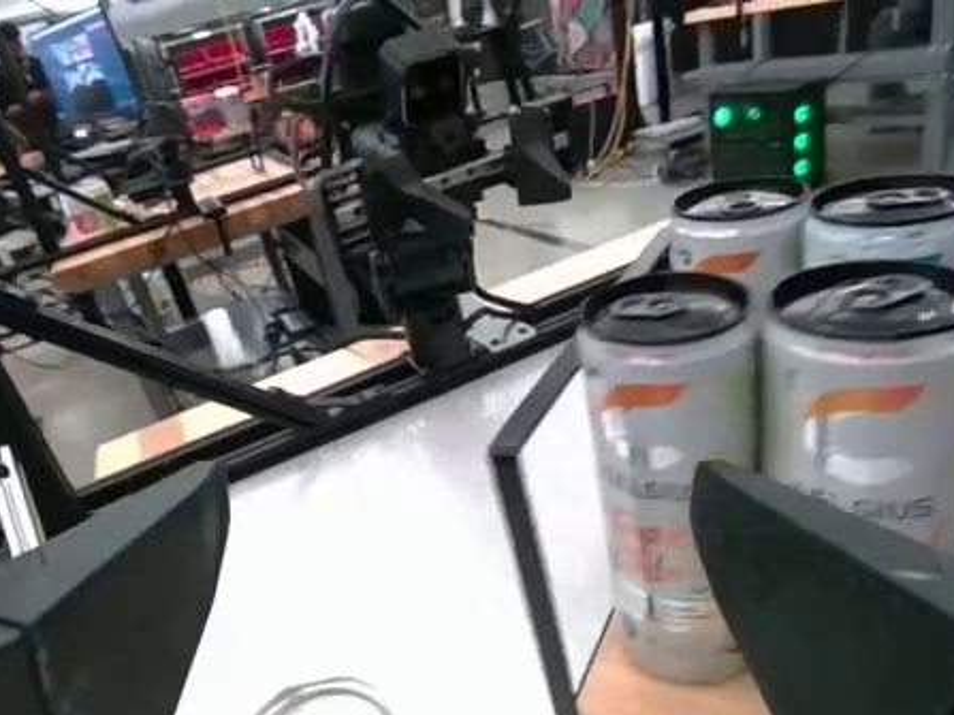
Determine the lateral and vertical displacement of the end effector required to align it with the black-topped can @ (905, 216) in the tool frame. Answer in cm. right: 16.5 cm, up: 2.5 cm
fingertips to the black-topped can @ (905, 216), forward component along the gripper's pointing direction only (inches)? 5.8 in
